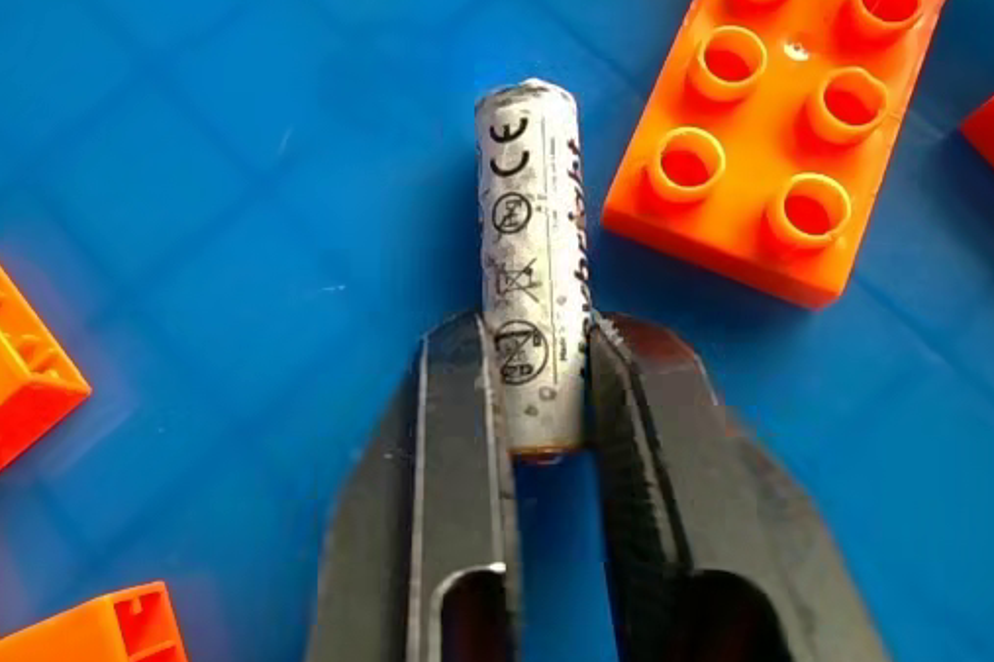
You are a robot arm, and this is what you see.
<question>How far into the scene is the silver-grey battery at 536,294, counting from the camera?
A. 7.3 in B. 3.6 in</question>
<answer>B</answer>
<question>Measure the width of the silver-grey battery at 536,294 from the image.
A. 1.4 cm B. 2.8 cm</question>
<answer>A</answer>
